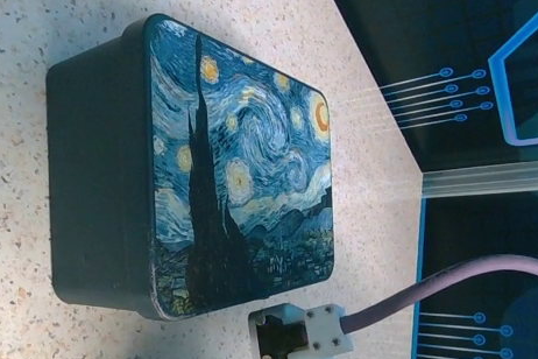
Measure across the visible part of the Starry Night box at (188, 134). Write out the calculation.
Real span ≈ 12.6 cm
Edges: (185, 26), (194, 315)
Span in pixels = √((194 − 185)² + (315 − 26)²) = 289 px
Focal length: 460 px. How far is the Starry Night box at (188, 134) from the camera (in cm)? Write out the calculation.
Depth = focal length × real span / span in pixels = 460 × 12.6 / 289 = 20.1 cm
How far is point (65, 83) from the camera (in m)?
0.21
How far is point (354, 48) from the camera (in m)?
0.59
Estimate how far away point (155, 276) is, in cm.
17.9
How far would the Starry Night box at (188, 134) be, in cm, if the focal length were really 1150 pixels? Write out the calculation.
Depth = focal length × real span / span in pixels = 1150 × 12.6 / 289 = 50.1 cm
